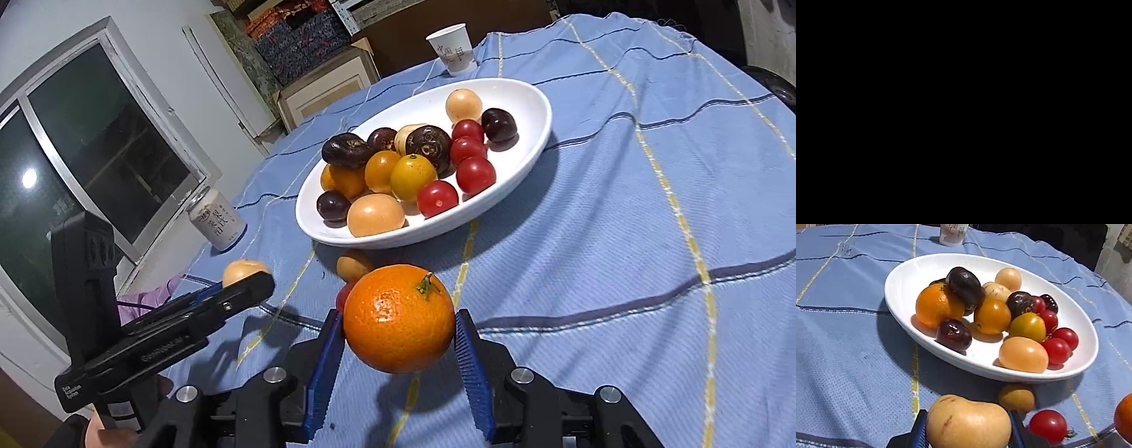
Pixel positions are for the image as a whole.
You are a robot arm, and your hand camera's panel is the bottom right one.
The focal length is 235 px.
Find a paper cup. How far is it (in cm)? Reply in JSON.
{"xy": [955, 226], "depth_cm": 44.2}
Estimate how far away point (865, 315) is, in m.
0.24
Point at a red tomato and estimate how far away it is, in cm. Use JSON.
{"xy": [1048, 426], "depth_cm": 15.8}
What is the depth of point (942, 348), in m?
0.17
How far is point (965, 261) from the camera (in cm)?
33.8
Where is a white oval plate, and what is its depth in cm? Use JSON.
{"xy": [902, 290], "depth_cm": 24.8}
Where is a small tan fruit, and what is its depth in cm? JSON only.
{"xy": [1017, 398], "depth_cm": 17.3}
